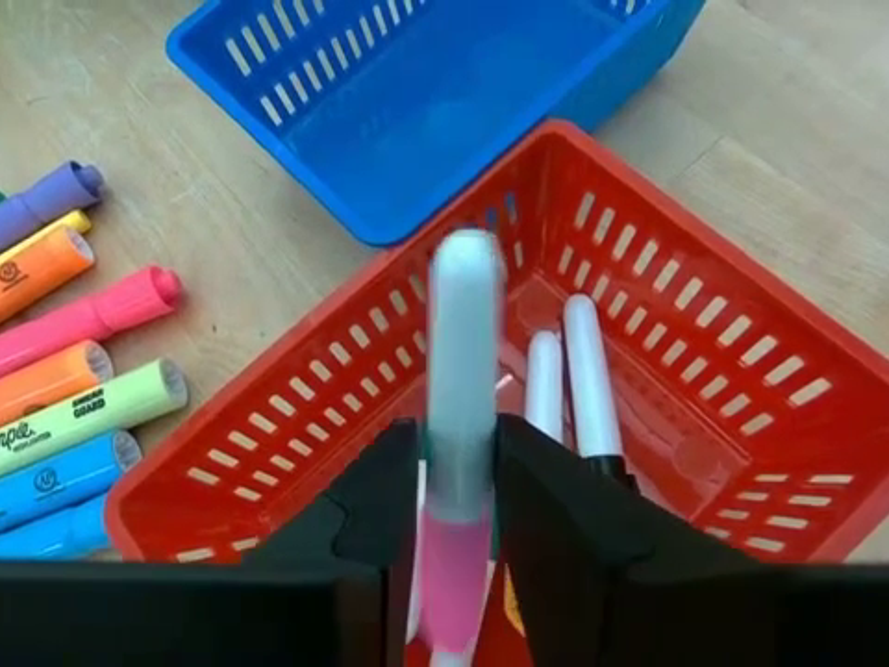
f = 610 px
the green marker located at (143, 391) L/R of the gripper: left
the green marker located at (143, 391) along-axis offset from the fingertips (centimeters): 8.3
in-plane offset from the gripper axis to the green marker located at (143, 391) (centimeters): 9.2 left, 3.1 down
